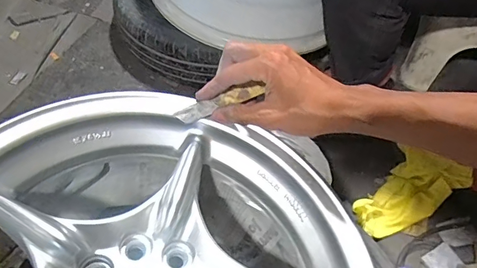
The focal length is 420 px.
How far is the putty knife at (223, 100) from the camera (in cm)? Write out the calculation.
Edges: (176, 118), (264, 83)
True size across the view ≈ 10.0 cm
Size in pixels = √((264 - 176)² + (118 - 83)²) = 95 px
Depth = focal length × true size / size in pixels = 420 × 10.0 / 95 = 44.2 cm
